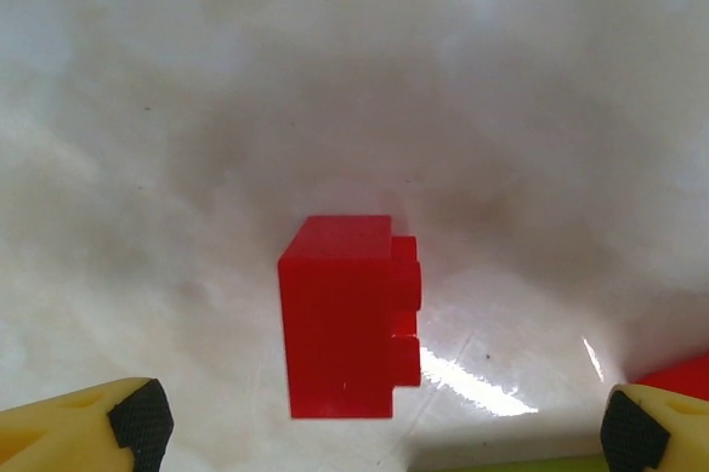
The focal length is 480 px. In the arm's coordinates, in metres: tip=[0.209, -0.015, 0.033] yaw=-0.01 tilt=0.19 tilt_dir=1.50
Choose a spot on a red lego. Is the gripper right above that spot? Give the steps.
Red lego: pixel (349, 276)
Spot straight below the gripper: (384, 405)
Gap right in the picture: about -0.007 m
Gap up in the picture: about 0.028 m
Picture right, in the arm's axes = (cos(yaw), sin(yaw)) = (cos(-0.01), sin(-0.01)) = (1.000, -0.010)
Picture up, in the arm's axes = (-sin(yaw), cos(yaw)) = (0.010, 1.000)
Move = gap right * picture right + gap up * picture up = -0.007 * (1.000, -0.010) + 0.028 * (0.010, 1.000) = (-0.007, 0.028) m
Target = tip + move = (0.209, -0.015) + (-0.007, 0.028) = (0.202, 0.013) m
Distance to move = sqrt((-0.007)^2 + 0.028^2) = 0.029 m
Lined up (within 0.02 m)? 0.029 >= 0.02, so no
